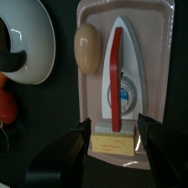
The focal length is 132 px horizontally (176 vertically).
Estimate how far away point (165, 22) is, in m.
0.190
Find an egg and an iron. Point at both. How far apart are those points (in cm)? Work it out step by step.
Egg: pixel (87, 46), depth ~ 19.5 cm
Iron: pixel (117, 80), depth ~ 15.2 cm
Gap across the image ~ 6.1 cm
Depth gap = 19.5 - 15.2 = 4.3 cm
Distance = sqrt(gap across the image**2 + depth gap**2) = sqrt(6.1**2 + 4.3**2) = 7.5 cm
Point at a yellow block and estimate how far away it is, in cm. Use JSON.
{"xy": [114, 143], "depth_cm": 22.2}
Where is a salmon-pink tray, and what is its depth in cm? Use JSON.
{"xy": [159, 50], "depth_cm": 20.1}
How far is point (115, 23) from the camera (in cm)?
19.1
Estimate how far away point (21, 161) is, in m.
0.355
